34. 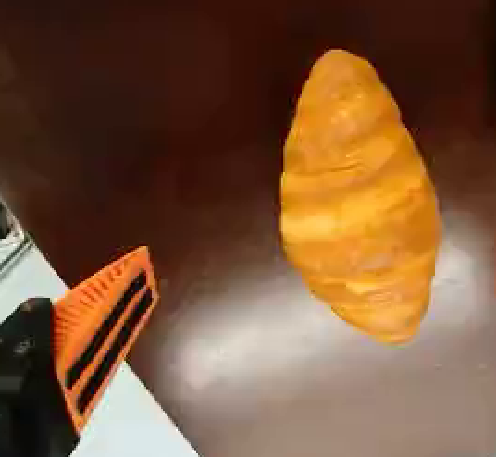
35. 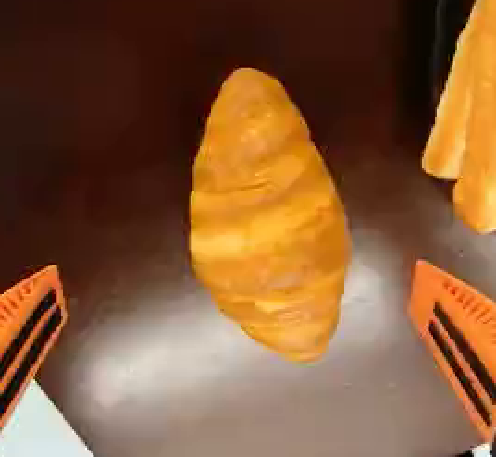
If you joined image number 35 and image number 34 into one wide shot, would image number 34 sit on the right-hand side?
no
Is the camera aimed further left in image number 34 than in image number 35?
yes
